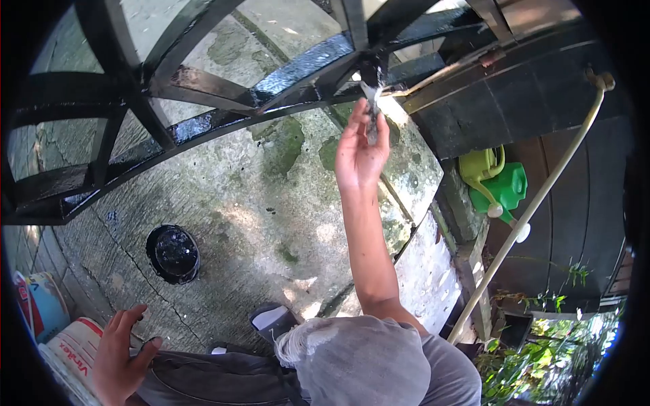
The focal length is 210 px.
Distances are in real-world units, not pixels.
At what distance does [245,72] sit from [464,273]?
4.104 ft

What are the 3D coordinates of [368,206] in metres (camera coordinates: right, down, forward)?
(0.070, 0.005, 0.313)

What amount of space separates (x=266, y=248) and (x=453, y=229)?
0.858m

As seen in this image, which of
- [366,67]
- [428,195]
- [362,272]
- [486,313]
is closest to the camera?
[366,67]

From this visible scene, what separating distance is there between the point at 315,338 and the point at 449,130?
0.650 meters

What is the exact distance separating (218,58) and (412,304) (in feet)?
3.542

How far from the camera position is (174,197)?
1.360 ft

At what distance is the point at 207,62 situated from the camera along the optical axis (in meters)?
0.397

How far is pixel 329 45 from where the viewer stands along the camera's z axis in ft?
0.681

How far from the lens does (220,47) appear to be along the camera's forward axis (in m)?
0.401

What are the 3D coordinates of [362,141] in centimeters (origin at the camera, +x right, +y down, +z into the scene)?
(6.6, -9.9, 32.4)

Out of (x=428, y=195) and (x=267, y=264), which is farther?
(x=428, y=195)

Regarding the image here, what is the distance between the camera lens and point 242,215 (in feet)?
1.521

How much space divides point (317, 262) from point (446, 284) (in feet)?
2.572

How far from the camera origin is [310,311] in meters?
0.538

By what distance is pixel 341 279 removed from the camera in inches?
21.39

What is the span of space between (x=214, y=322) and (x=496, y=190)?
1.072 meters

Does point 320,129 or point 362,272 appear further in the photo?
point 320,129

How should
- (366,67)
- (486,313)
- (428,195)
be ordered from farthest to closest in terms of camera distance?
(486,313)
(428,195)
(366,67)

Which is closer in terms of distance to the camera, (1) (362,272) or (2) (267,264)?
(1) (362,272)

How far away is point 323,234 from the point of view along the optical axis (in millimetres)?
513

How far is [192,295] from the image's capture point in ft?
1.423

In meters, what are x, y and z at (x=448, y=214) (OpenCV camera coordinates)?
(0.577, 0.052, 0.826)
